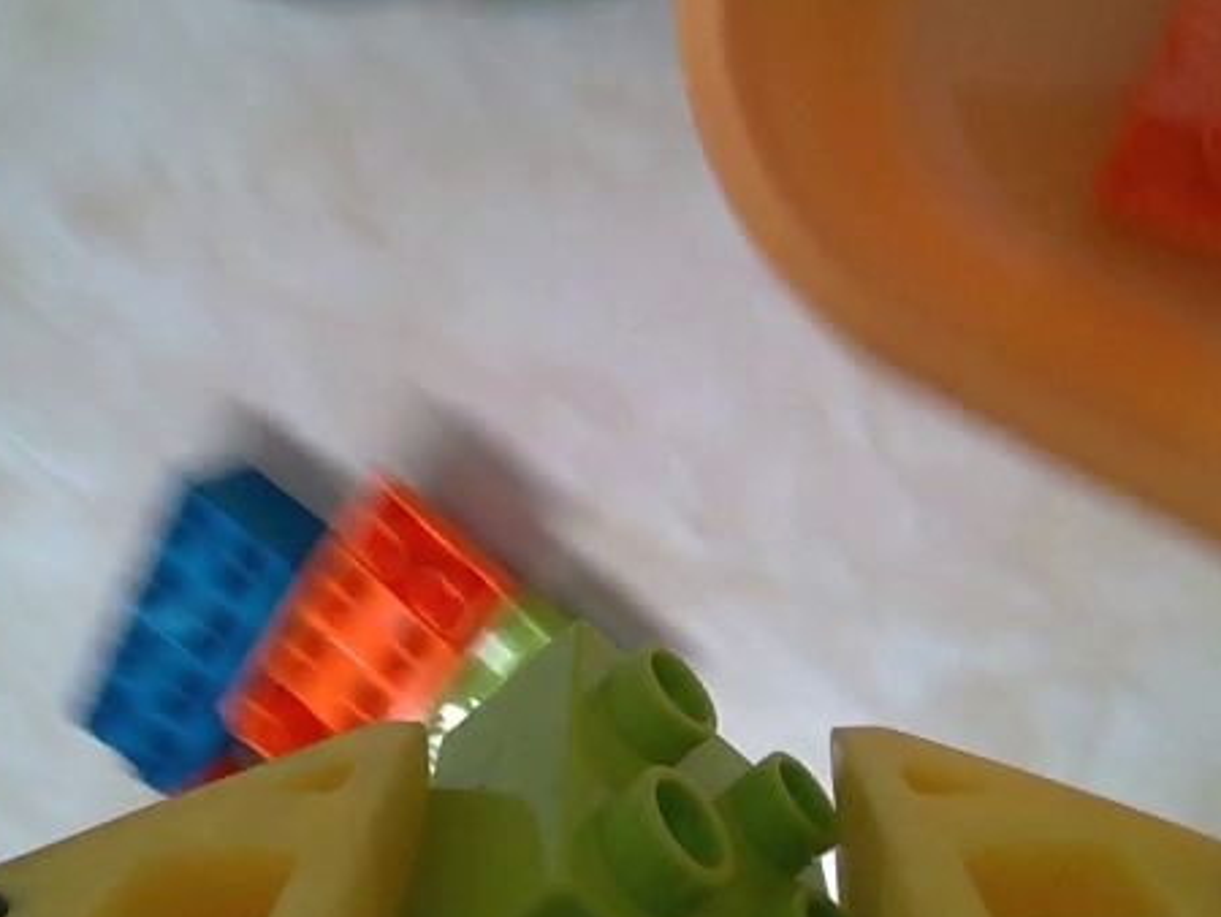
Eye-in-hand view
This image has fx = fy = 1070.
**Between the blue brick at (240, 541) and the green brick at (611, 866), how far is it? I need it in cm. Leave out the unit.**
15.1

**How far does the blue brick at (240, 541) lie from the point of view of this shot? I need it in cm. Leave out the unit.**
20.6

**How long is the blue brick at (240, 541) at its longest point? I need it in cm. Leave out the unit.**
6.7

